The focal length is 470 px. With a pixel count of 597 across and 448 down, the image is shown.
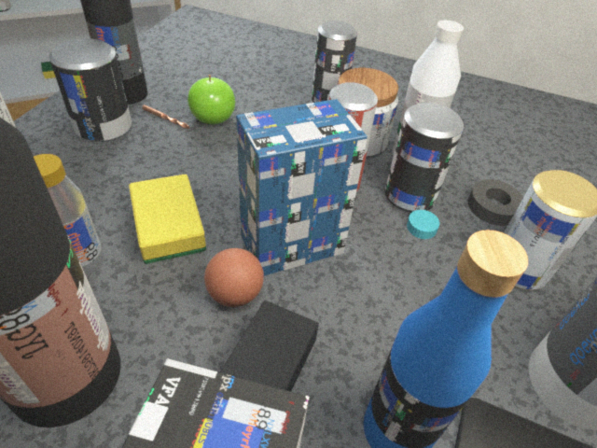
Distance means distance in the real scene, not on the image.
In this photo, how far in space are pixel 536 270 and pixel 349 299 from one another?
0.197m

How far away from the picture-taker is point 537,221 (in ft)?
1.451

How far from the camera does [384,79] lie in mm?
614

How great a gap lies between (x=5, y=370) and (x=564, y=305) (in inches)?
20.08

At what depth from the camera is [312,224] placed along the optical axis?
0.467 metres

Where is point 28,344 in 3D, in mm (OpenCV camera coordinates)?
(-168, 75, 301)

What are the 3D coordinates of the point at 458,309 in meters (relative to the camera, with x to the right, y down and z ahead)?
(0.086, 0.046, 0.246)

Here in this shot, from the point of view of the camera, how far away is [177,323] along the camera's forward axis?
453 mm

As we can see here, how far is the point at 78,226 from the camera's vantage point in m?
0.443

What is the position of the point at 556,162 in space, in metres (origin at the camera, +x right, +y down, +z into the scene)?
(0.379, -0.090, 0.670)

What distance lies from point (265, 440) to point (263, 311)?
23.3cm

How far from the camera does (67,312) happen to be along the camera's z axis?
314mm

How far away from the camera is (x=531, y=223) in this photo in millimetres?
450

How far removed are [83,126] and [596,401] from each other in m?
0.633

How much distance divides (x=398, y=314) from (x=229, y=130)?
36.1 centimetres

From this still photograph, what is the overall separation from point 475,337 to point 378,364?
0.192 metres

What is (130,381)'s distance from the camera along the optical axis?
0.412 m

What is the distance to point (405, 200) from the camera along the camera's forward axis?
56.0cm
